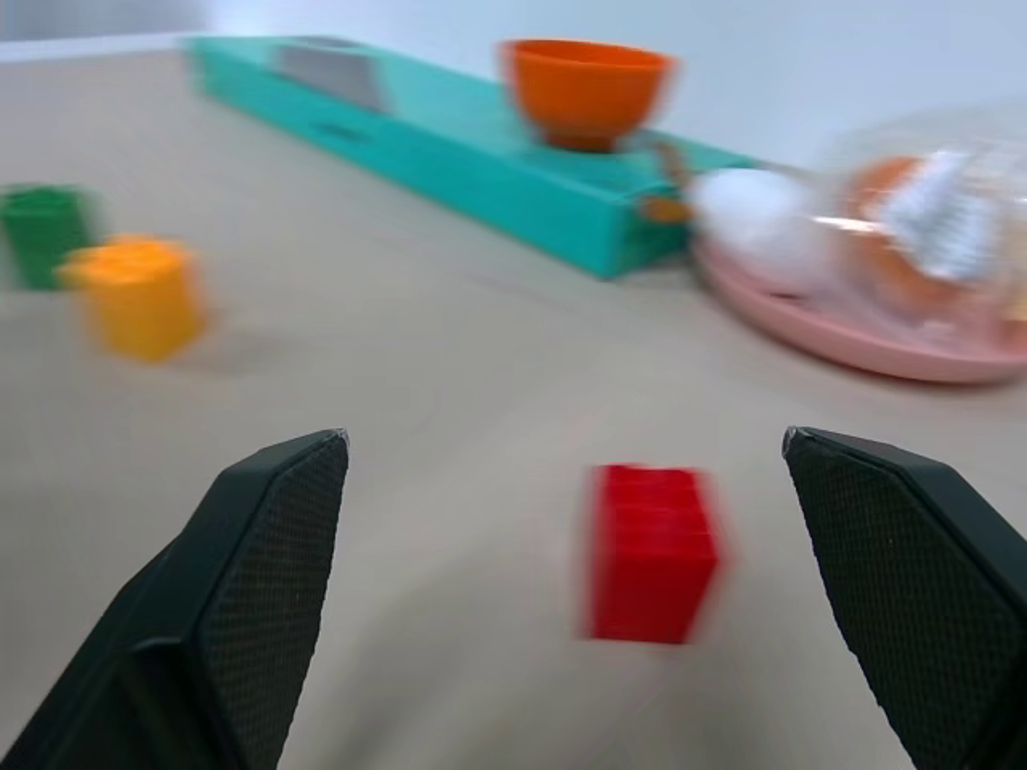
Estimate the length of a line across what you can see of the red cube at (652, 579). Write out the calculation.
Actual size ≈ 4.3 cm
Endpoints: (648, 642), (660, 468)
Size in pixels = √((660 − 648)² + (642 − 468)²) = 174 px
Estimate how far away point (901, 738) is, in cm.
7.1
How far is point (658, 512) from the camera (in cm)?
14.5
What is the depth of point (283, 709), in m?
0.073
